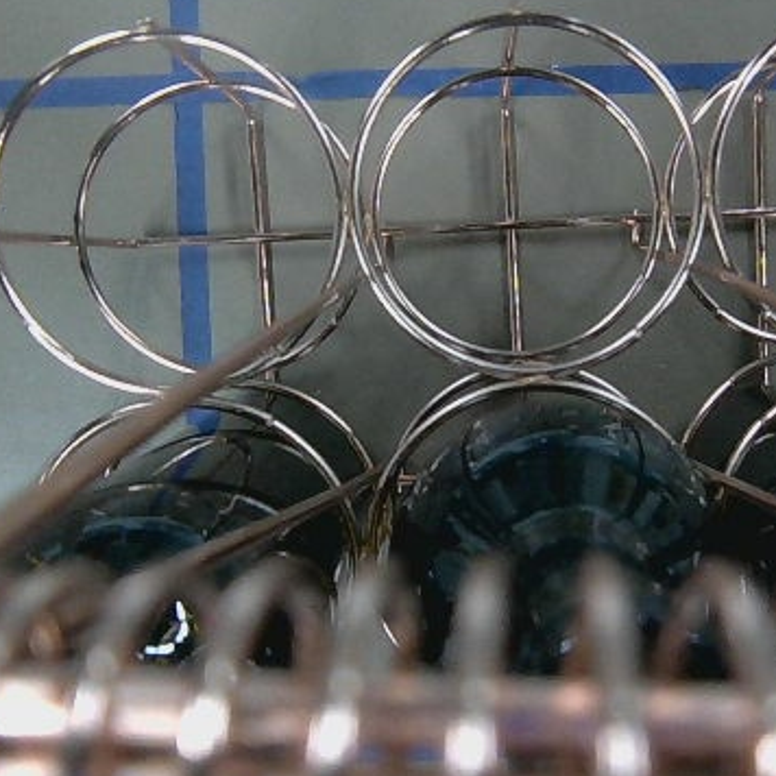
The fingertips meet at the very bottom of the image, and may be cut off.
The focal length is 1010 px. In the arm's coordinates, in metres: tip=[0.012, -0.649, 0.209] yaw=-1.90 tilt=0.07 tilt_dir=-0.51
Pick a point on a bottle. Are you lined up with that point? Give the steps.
Bottle: pixel (550, 478)
Going straight down, the gripper lands at: (528, 536)
Gap right in the image ≈ -0.002 m
Gap up in the image ≈ 0.042 m
Image right, in the arm's axes = (cos(yaw), sin(yaw)) = (cos(-1.90), sin(-1.90)) = (-0.323, -0.946)
Image up, in the arm's axes = (-sin(yaw), cos(yaw)) = (0.946, -0.323)
Move = gap right × image right + gap up × image up = -0.002 × (-0.323, -0.946) + 0.042 × (0.946, -0.323) = (0.040, -0.012) m
Target = tip + move = (0.012, -0.649) + (0.040, -0.012) = (0.052, -0.661) m
Distance to move = √(0.040² + (-0.012)²) = 0.042 m
Lined up (within 0.02 m)? 0.042 ≥ 0.02, so no
